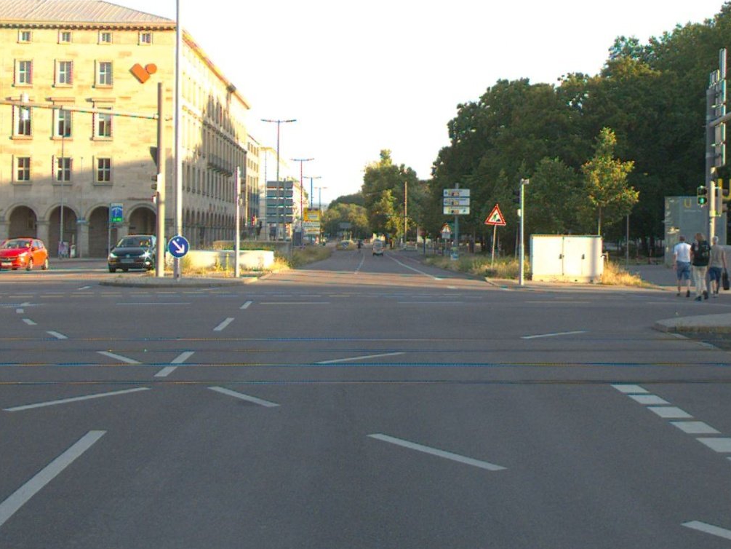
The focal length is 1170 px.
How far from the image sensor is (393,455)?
25.5 feet

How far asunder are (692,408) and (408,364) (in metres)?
3.94

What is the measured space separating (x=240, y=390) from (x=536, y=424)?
3.02 metres

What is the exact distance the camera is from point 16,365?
42.1 feet

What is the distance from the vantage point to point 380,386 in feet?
36.7

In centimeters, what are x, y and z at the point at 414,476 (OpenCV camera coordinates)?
(29, 115, 710)

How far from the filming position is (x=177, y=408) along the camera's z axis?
9.75 metres

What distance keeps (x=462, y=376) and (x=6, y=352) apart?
578 centimetres

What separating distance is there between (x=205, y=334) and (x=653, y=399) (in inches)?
327

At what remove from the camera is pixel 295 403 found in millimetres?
10043

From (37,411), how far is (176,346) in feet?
17.8

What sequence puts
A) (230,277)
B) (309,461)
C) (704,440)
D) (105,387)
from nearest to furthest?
(309,461), (704,440), (105,387), (230,277)

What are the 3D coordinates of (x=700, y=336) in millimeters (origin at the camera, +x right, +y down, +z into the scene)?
(4700, 836, 16466)

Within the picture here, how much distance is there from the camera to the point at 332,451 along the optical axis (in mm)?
7797

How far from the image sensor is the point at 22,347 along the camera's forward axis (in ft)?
49.1

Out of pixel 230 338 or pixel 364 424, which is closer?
pixel 364 424

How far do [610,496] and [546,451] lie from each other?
1244 mm

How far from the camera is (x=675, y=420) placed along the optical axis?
9.09 meters

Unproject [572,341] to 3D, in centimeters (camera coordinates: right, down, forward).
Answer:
(281, 87, 1599)

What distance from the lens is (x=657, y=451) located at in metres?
7.84

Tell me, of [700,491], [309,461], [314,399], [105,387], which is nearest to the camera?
[700,491]

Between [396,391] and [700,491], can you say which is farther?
[396,391]

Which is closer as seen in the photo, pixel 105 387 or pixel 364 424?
pixel 364 424
